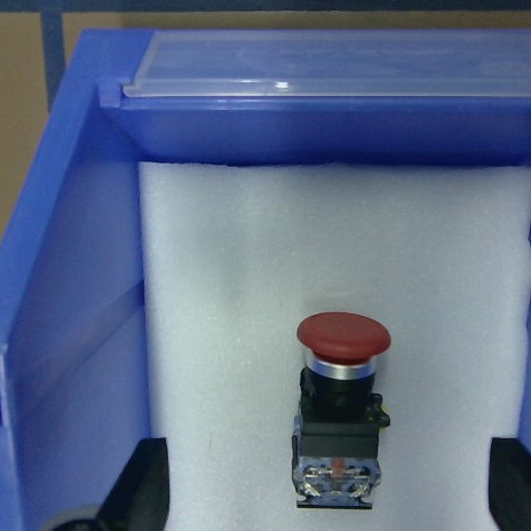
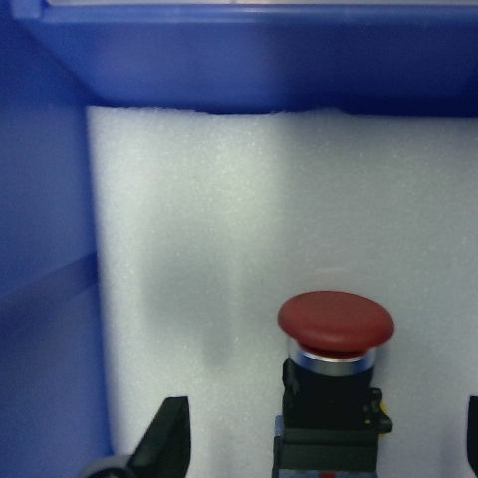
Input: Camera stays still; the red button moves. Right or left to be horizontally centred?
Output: Left
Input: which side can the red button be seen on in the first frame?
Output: Right
